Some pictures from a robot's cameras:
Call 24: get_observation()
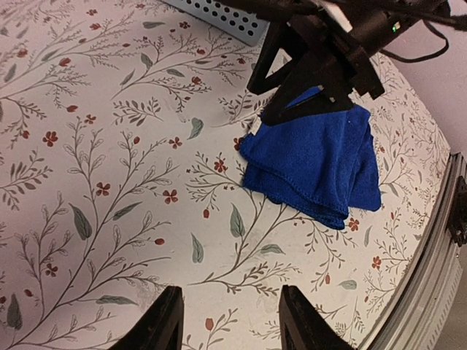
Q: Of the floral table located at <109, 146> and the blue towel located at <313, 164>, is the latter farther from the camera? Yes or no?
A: yes
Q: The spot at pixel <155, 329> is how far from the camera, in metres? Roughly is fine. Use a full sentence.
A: In camera coordinates, the spot at pixel <155, 329> has a depth of 0.06 m.
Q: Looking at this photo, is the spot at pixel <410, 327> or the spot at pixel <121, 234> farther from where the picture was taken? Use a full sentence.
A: Of the spot at pixel <410, 327> and the spot at pixel <121, 234>, the one sitting further away is the spot at pixel <410, 327>.
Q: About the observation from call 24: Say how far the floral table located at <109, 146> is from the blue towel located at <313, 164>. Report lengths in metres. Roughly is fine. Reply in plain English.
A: Straight-line distance, the floral table located at <109, 146> to the blue towel located at <313, 164>: 0.21 m.
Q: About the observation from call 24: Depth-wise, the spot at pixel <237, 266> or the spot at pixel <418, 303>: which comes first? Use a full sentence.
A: When the spot at pixel <237, 266> and the spot at pixel <418, 303> are compared by distance to the camera, the closer is the spot at pixel <237, 266>.
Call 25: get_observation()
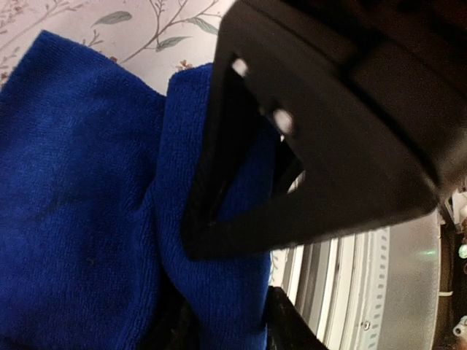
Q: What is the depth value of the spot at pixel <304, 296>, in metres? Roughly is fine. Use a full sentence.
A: The estimated depth of the spot at pixel <304, 296> from the camera is 0.17 m.
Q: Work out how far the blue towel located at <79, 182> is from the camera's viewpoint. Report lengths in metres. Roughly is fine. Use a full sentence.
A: Seen from the camera, the blue towel located at <79, 182> lies at a depth of 0.09 m.
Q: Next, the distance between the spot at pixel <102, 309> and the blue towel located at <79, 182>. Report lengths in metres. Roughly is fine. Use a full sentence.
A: Measured in 3D, the distance from the spot at pixel <102, 309> to the blue towel located at <79, 182> is 0.05 m.
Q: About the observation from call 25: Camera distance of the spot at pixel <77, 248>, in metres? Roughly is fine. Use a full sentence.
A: The estimated depth of the spot at pixel <77, 248> from the camera is 0.08 m.
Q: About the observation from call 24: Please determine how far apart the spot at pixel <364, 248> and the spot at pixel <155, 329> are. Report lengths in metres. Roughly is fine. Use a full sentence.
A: The distance of the spot at pixel <364, 248> from the spot at pixel <155, 329> is about 0.28 m.
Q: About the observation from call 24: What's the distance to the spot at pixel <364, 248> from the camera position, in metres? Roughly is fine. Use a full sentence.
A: The z-distance from the camera to the spot at pixel <364, 248> is 0.27 m.
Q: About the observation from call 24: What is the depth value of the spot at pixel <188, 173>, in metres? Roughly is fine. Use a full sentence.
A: From where the picture was taken, the spot at pixel <188, 173> is about 0.23 m away.
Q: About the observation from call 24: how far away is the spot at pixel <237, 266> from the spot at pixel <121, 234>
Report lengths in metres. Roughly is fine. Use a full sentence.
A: In the real scene, the spot at pixel <121, 234> and the spot at pixel <237, 266> are separated by 0.11 m, point to point.
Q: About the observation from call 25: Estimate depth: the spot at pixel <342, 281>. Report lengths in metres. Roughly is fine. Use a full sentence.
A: By my estimate, the spot at pixel <342, 281> is 0.18 m from the camera.
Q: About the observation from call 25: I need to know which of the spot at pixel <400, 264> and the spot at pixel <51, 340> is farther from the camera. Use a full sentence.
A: Checking the spot at pixel <400, 264> against the spot at pixel <51, 340>, the farther from the camera turns out to be the spot at pixel <400, 264>.
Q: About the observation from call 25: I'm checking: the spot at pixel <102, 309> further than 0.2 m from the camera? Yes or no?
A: no
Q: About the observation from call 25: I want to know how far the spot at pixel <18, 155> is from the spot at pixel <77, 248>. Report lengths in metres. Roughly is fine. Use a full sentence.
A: The vector from the spot at pixel <18, 155> to the spot at pixel <77, 248> has a length of 0.05 m.
